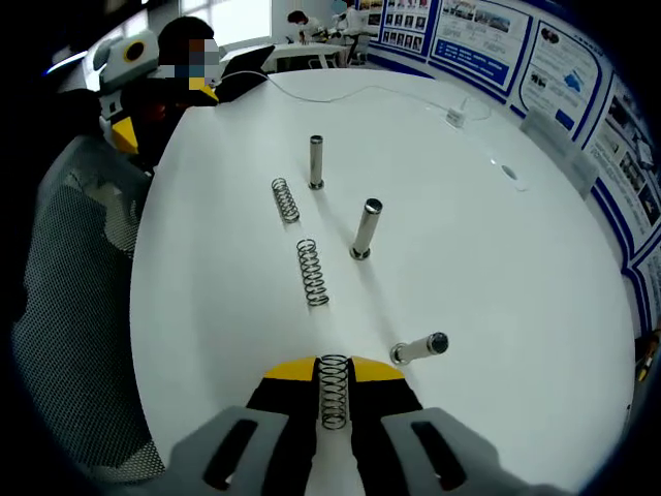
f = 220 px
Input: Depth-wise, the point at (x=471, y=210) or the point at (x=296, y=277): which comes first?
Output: Pretty sure it's the point at (x=296, y=277).
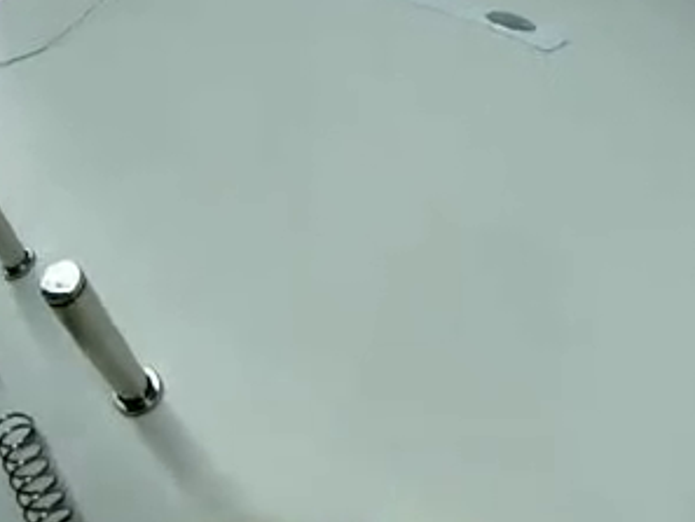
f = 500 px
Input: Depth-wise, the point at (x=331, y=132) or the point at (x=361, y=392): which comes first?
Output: Pretty sure it's the point at (x=361, y=392).
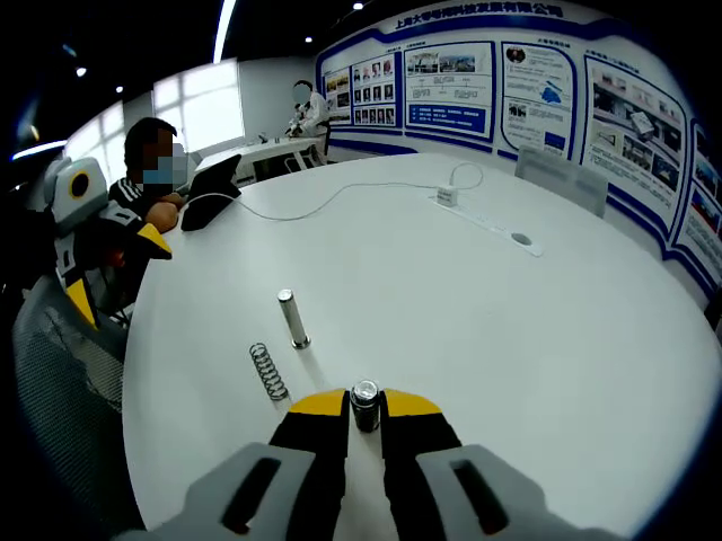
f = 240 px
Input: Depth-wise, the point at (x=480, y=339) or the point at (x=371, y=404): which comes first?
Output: Pretty sure it's the point at (x=371, y=404).
